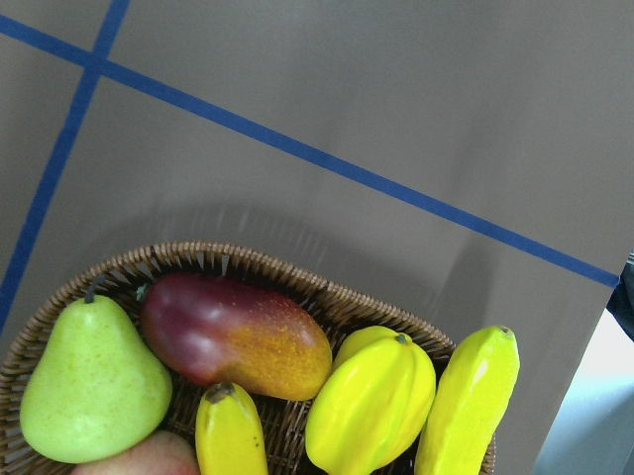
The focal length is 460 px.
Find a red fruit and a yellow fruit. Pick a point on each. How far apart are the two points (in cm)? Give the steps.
Red fruit: pixel (216, 329), depth ≈ 24.7 cm
Yellow fruit: pixel (369, 411), depth ≈ 25.3 cm
Difference across the image ≈ 9.5 cm
Depth difference = 25.3 - 24.7 = 0.6 cm
Straight-line distance = √(difference across the image² + depth difference²) = √(9.5² + 0.6²) = 9.5 cm
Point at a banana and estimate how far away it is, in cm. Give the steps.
Position in the image: (230, 437)
Edges: (195, 428), (262, 428)
Apparent size = 262 - 195 = 67 px
Actual size ≈ 3.4 cm
Distance from the camera = focal length · actual size / apparent size = 460 · 3.4 / 67 = 23.3 cm
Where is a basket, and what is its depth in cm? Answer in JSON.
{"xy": [340, 309], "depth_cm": 28.1}
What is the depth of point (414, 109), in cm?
32.1
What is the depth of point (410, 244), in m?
0.333
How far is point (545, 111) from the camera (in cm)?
33.5
